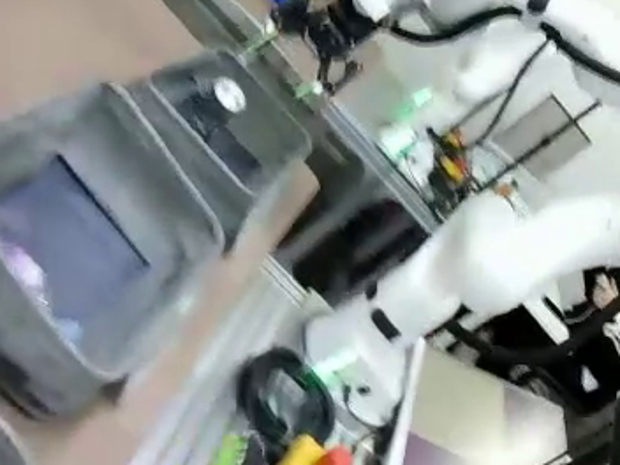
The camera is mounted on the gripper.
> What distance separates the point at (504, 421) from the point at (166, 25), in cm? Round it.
95 centimetres
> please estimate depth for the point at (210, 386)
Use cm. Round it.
84 centimetres
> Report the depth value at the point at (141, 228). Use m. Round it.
0.68 metres
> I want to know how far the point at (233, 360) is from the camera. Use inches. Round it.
36 inches
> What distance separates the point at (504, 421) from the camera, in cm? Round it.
113 centimetres
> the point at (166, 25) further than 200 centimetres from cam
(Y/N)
N
